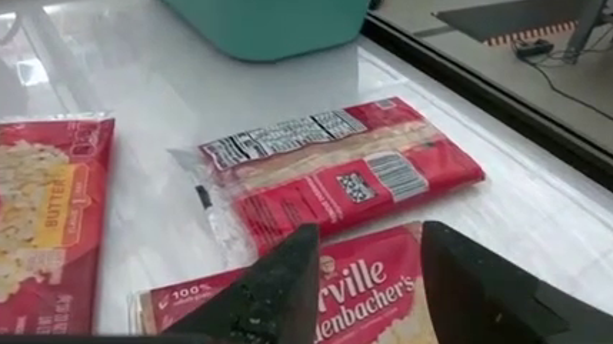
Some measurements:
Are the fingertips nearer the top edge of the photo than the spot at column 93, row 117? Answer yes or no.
No.

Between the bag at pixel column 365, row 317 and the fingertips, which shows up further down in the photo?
The bag at pixel column 365, row 317 is further down in the photo.

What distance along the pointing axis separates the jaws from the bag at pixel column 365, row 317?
It's 6.8 cm.

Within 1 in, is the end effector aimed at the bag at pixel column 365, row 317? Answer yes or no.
no

